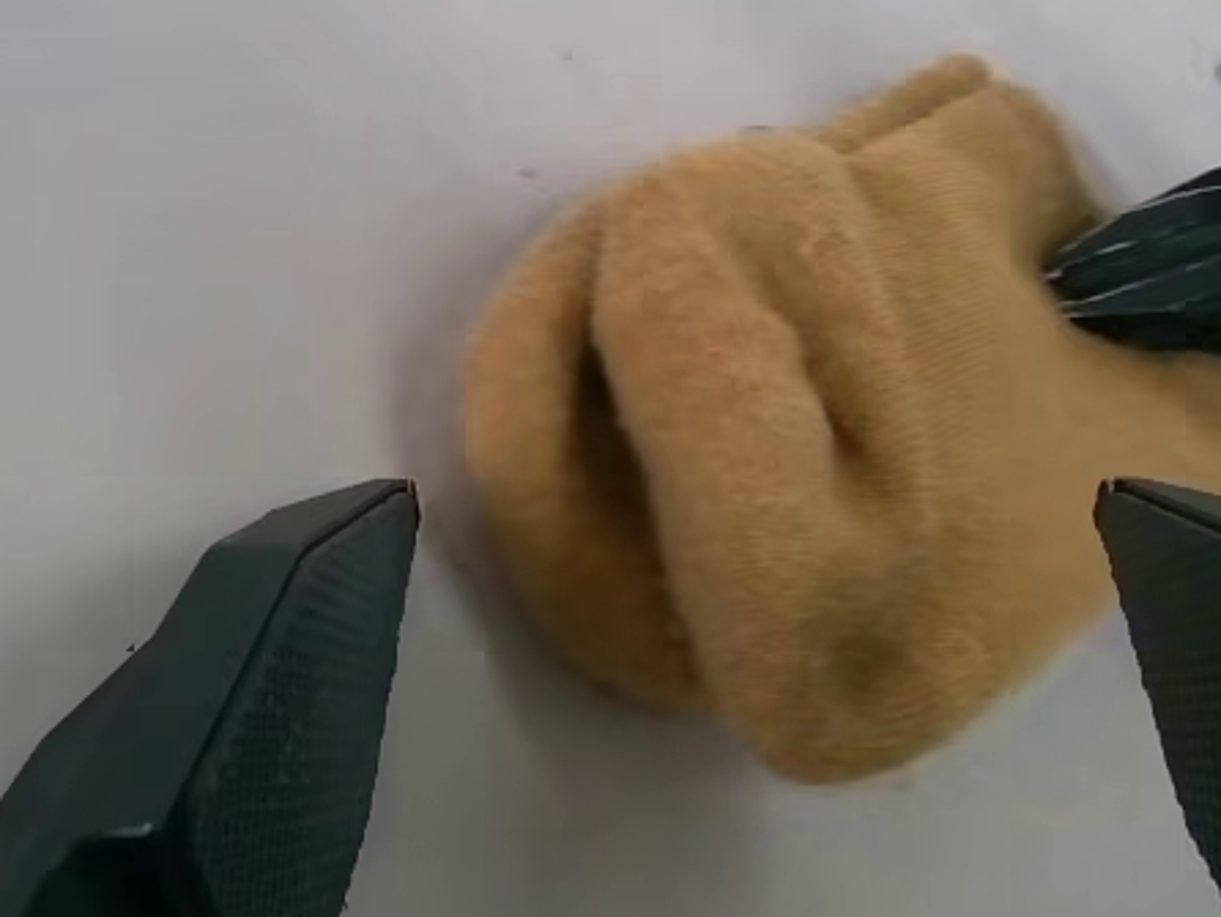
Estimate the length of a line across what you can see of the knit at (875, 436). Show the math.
True span ≈ 7.1 cm
Endpoints: (677, 154), (1037, 667)
Span in pixels = √((1037 − 677)² + (667 − 154)²) = 627 px
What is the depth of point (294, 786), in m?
0.072
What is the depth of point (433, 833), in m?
0.091
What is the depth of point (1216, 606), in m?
0.082
